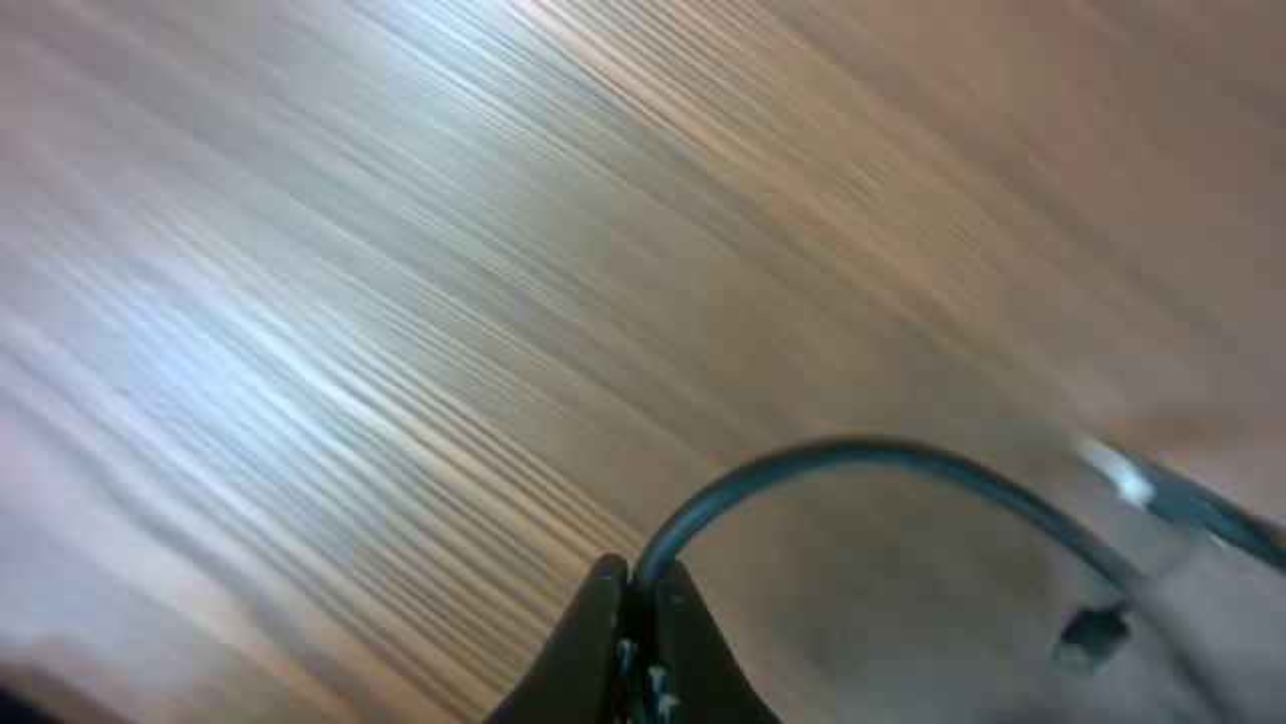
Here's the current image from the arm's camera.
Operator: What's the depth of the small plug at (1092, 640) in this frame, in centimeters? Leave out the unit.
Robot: 24.2
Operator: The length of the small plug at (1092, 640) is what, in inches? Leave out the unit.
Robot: 1.2
